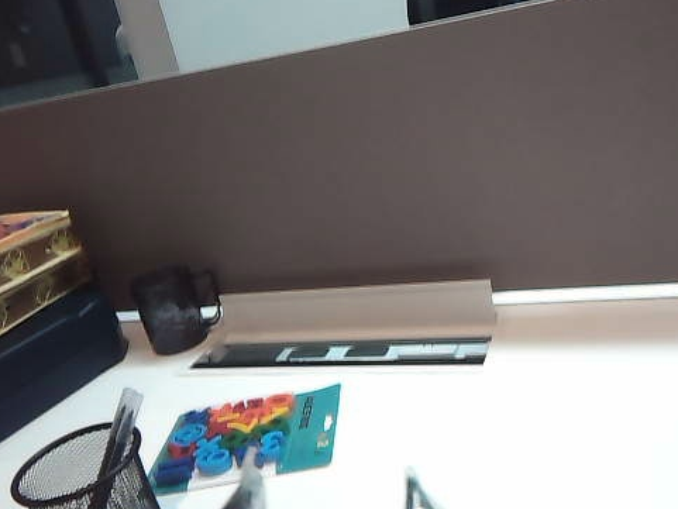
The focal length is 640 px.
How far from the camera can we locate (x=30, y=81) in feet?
10.57

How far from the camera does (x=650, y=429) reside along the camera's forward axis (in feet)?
1.67

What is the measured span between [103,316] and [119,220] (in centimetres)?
13.9

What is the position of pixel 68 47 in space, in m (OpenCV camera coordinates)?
(-1.281, -0.987, 3.152)

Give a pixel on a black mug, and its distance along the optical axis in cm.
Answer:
(174, 308), 85.5 cm

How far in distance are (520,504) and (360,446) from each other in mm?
161

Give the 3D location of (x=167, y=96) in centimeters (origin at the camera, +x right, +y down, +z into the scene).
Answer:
(-21.1, -19.5, 80.6)

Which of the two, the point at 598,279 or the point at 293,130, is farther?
the point at 293,130

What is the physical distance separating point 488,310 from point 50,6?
3046mm

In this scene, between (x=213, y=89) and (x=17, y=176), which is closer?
(x=213, y=89)

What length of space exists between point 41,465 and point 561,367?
45.9cm

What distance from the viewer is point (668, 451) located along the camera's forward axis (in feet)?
1.58

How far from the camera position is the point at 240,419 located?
0.65m

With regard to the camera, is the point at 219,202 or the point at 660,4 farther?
the point at 219,202

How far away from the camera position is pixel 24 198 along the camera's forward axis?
0.96m

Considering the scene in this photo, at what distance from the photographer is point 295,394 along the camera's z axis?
697 mm

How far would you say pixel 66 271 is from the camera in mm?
914

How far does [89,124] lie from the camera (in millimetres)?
865
